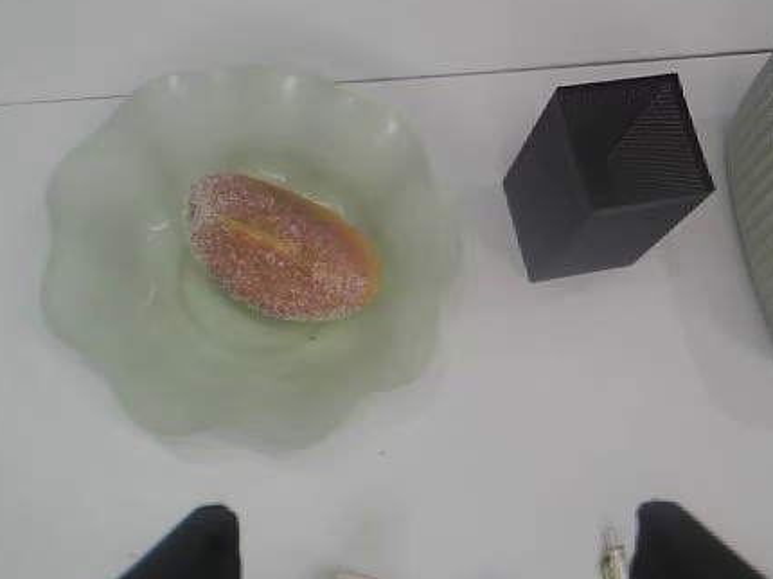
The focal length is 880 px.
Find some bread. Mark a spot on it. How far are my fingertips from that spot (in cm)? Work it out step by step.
Where the fingertips would meet: pixel (438, 566), depth ≈ 12.0 cm
Bread: pixel (283, 254), depth ≈ 46.1 cm
Ahead = object depth − fingertip depth = 46.1 − 12.0 = 34.1 cm
Right of the fingertips ≈ -7.5 cm
Down from the fingertips ≈ -7.3 cm
Total distance = √(ahead² + right² + down²) = √(34.1² + (-7.5)² + (-7.3)²) = 35.7 cm
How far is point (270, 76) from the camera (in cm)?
50.0
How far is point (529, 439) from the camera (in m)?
0.519
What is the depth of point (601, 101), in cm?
48.4
